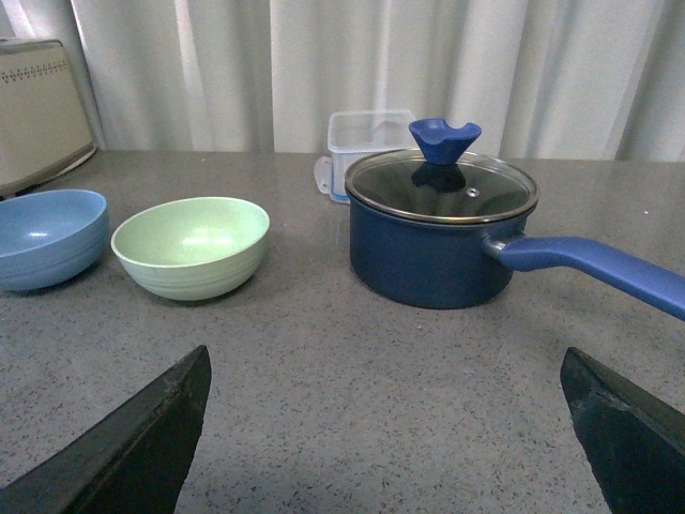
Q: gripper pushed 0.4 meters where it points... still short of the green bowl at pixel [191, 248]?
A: No.
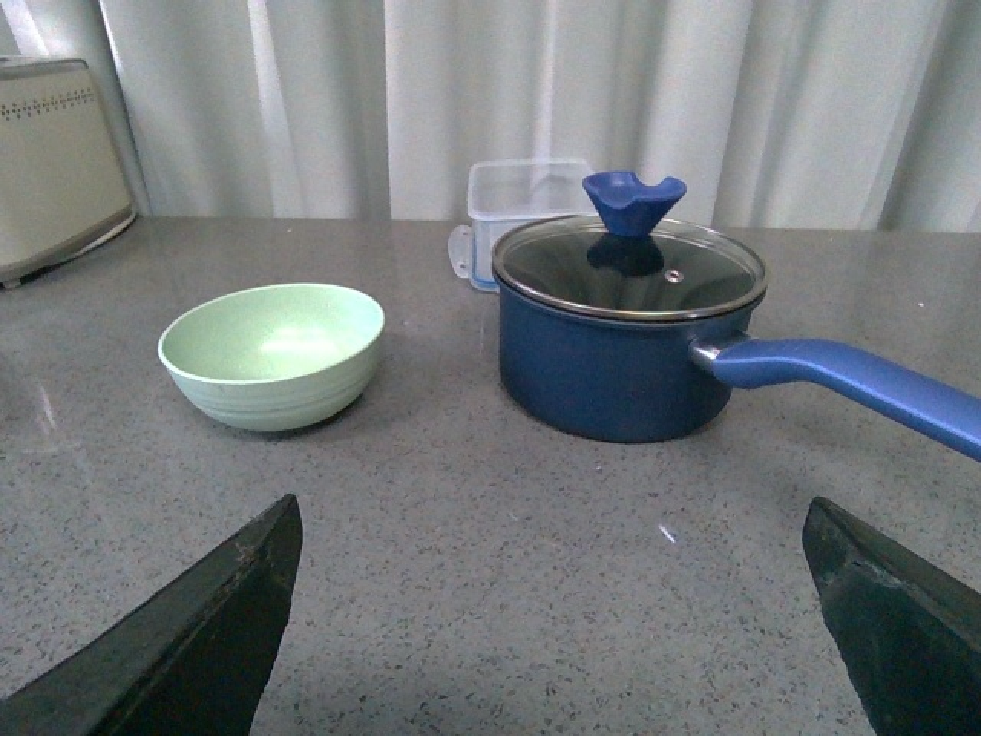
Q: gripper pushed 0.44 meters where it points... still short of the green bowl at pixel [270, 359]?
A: No.
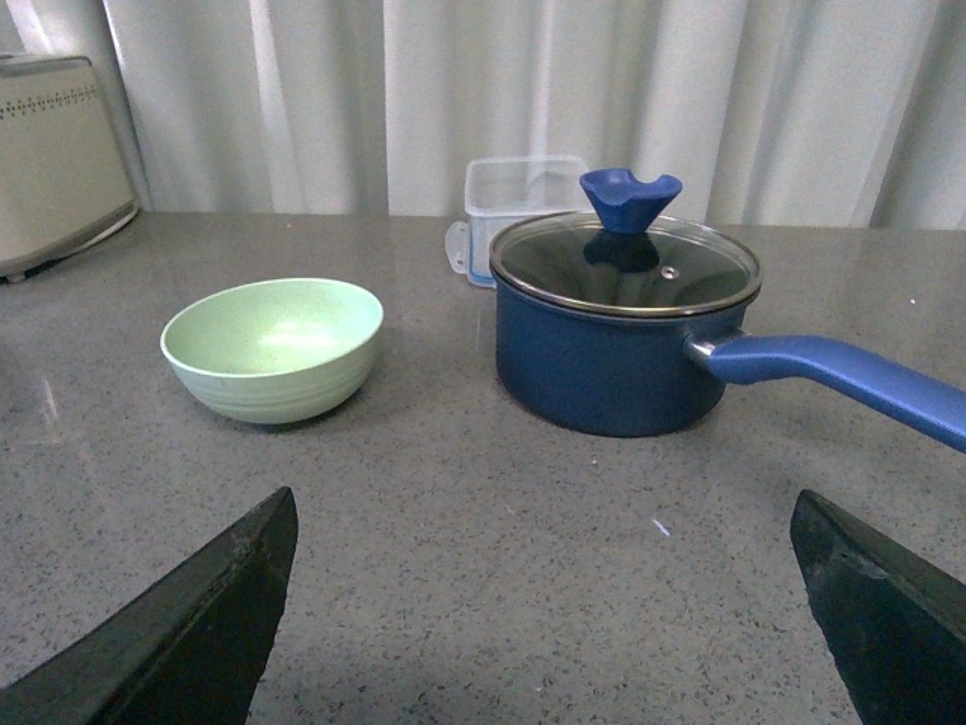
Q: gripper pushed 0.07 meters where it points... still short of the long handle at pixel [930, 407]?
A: Yes.
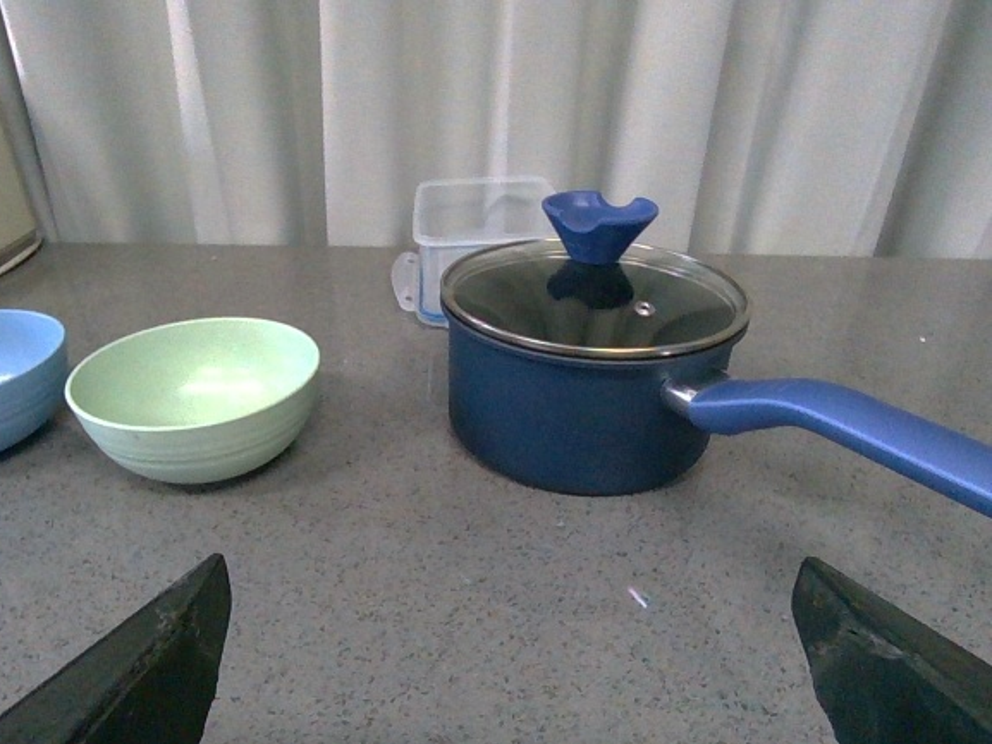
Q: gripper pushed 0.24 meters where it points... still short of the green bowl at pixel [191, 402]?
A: Yes.
